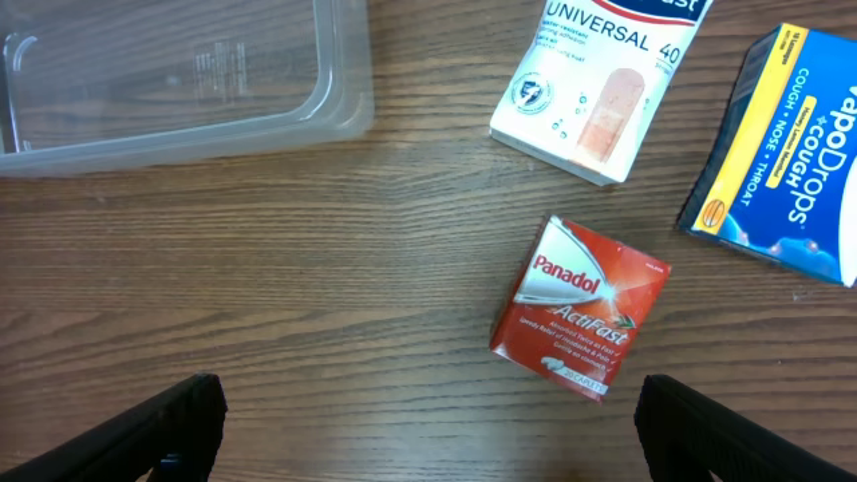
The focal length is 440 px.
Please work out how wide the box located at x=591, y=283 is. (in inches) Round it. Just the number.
3
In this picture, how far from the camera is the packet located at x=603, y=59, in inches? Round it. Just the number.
9
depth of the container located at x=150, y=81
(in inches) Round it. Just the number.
13
